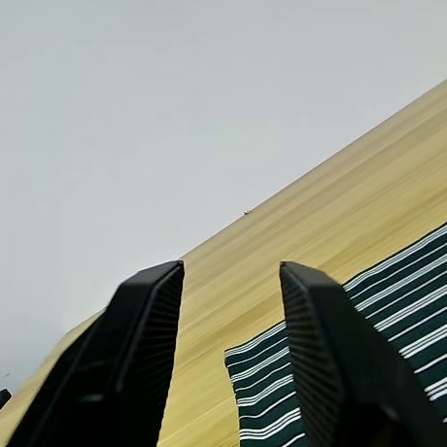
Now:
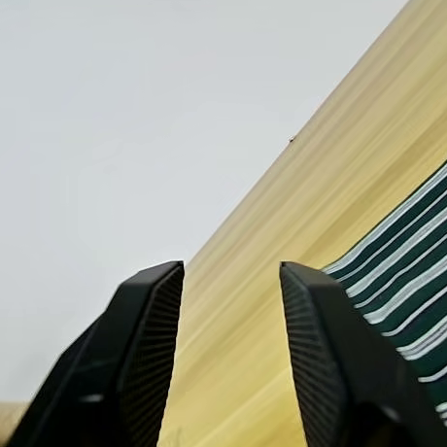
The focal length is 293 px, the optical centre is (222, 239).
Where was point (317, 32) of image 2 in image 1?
[273, 140]
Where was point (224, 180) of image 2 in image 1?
[169, 232]
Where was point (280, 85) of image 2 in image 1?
[235, 169]
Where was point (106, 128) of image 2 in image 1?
[69, 156]
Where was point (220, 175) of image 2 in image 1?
[165, 226]
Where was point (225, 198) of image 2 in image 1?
[165, 248]
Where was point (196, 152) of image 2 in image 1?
[150, 201]
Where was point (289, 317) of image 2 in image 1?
on the gripper
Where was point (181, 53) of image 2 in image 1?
[159, 118]
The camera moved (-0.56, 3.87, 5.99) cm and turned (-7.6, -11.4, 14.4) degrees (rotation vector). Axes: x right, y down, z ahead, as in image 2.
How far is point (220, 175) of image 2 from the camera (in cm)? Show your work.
In image 1: (165, 226)
Lens distortion: small
With the camera's turn undone = (165, 226) rotated by (7.6, 11.4, -14.4) degrees = (217, 195)
Parallax in y = 195 − 175 = 20 px
Pixels from centre = 195 − 239 = -44 px
Depth = (focal length × move down − pixels from centre × move ahead) / parallax = (293 × 3.87 − (-44) × 5.99) / 20 = (1133.91 − (-263.56)) / 20 = 1397.47 / 20 = 69.9 cm
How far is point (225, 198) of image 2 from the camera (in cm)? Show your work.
In image 1: (165, 248)
Lens distortion: small
With the camera's turn undone = (165, 248) rotated by (7.6, 11.4, -14.4) degrees = (223, 216)
Parallax in y = 216 − 198 = 18 px
Pixels from centre = 216 − 239 = -23 px
Depth = (focal length × move down − pixels from centre × move ahead) / parallax = (293 × 3.87 − (-23) × 5.99) / 18 = (1133.91 − (-137.77)) / 18 = 1271.68 / 18 = 70.6 cm
